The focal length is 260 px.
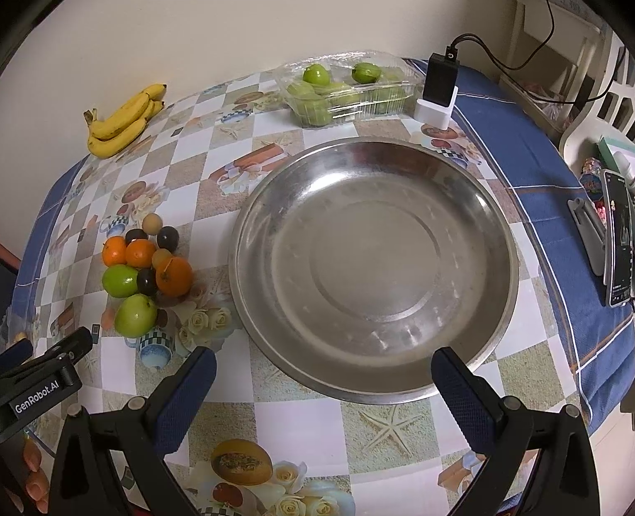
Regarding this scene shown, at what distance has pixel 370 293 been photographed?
19.7cm

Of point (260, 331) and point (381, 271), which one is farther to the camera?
point (381, 271)

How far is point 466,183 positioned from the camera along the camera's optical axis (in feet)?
0.660

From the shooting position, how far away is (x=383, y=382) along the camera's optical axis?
0.149m

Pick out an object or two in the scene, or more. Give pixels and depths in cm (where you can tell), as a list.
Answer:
- phone (619, 240)
- table (531, 165)
- charger (439, 86): 23.8 cm

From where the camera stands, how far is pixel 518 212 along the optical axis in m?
0.212

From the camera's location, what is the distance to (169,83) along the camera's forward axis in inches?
15.26

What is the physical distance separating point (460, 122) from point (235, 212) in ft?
1.074

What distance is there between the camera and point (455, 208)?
21.4 centimetres

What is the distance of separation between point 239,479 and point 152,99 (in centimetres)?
64.7

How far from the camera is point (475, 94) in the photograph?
1.070 feet

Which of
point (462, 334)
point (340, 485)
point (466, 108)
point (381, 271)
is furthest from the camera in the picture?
point (466, 108)

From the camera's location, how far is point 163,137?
14.00 inches

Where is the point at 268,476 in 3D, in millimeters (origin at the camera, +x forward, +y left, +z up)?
(134, 38, -160)

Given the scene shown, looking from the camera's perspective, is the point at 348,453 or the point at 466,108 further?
the point at 466,108

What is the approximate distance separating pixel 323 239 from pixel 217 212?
12.1 centimetres

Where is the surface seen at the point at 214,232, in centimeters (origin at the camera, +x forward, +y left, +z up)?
(24.4, 10.5, 2.7)

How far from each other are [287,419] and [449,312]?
0.151 metres
